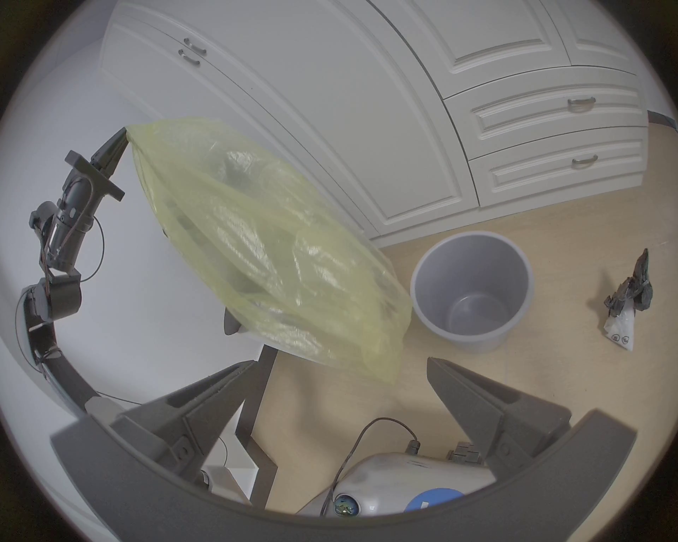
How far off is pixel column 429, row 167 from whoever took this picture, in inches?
18.0 in
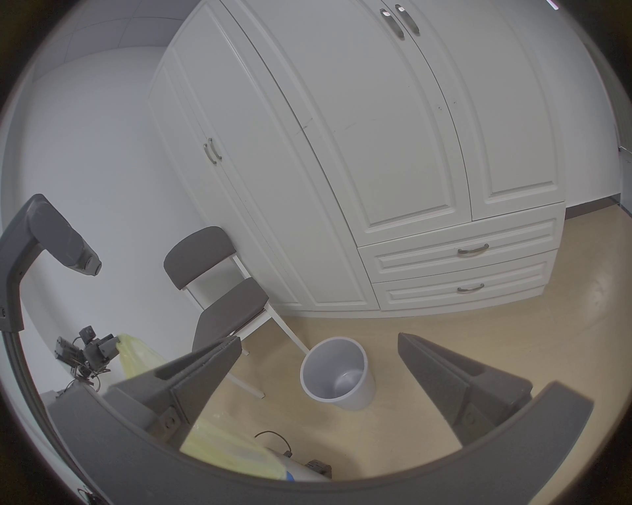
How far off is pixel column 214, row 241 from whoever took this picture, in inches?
32.2 in
